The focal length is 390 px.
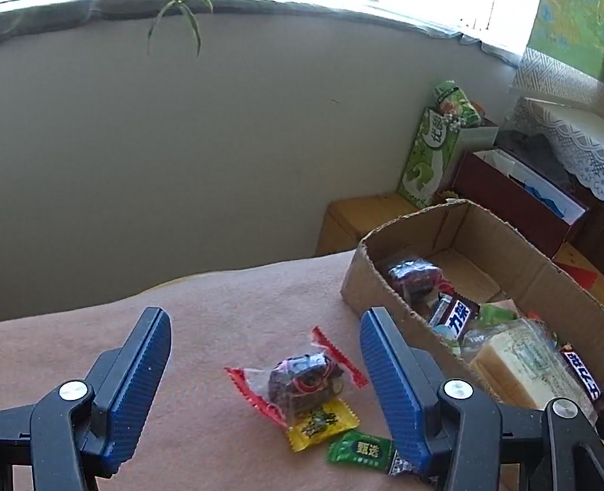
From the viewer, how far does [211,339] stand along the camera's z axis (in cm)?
27.1

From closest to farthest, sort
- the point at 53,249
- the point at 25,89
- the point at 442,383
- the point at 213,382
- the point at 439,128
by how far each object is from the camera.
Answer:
1. the point at 442,383
2. the point at 213,382
3. the point at 25,89
4. the point at 53,249
5. the point at 439,128

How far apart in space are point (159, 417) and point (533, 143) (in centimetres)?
118.0

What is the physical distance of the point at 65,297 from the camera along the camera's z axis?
27.23 inches

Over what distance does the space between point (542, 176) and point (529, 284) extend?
2.196 feet

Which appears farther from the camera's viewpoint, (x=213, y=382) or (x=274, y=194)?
(x=274, y=194)

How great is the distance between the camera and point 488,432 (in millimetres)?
66

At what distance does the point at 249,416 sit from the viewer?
232mm

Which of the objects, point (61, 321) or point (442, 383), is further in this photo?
point (61, 321)

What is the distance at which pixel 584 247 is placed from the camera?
1.20m

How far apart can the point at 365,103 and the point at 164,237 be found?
495 mm

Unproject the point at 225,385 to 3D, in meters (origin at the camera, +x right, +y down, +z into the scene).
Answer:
(-0.050, 0.095, 0.246)

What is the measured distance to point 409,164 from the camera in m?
0.95

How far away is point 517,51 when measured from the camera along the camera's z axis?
87.1 cm

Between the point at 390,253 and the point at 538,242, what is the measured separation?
589mm

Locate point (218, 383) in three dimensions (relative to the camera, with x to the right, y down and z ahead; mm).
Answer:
(-54, 95, 246)

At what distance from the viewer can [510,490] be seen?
20.3cm
